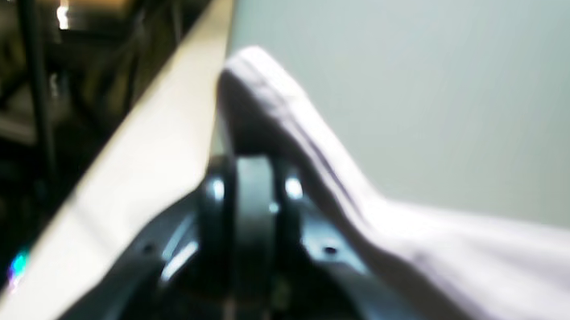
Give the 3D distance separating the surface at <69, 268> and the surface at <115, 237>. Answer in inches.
About 2.8 in.
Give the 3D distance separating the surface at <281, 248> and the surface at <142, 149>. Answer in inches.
About 25.0 in.
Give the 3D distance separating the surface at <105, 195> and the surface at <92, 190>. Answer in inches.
About 0.9 in.
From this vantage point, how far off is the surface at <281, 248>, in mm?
About 98 mm.
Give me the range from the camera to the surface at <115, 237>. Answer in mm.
About 562 mm.
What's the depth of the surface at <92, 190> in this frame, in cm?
About 61.1 cm.
